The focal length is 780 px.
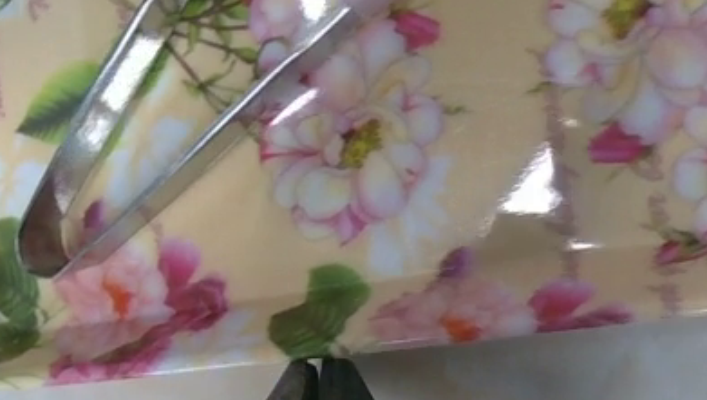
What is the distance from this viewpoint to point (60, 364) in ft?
0.529

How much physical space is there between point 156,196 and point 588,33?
0.087 metres

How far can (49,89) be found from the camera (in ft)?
0.555

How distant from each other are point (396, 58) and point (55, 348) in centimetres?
9.5

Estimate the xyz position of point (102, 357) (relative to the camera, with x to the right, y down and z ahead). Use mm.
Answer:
(-52, 33, 159)

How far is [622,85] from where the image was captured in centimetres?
13.2

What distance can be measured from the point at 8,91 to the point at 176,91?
0.043 m

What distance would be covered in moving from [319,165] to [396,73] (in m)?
0.023

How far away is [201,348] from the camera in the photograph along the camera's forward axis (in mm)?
153

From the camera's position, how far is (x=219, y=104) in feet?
0.510

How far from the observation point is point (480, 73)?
13.9cm

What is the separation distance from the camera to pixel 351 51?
0.483 feet

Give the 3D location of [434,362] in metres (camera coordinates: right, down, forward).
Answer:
(0.015, 0.030, 0.144)

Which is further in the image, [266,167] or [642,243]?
[266,167]

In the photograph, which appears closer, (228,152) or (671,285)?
(671,285)

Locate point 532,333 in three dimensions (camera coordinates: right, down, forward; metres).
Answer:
(0.030, 0.023, 0.130)

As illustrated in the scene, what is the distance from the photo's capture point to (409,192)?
14.5 centimetres

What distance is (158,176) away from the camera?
0.524ft

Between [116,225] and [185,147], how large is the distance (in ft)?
0.073

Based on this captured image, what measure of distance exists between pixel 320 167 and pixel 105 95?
5.0cm

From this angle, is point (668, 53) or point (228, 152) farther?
point (228, 152)
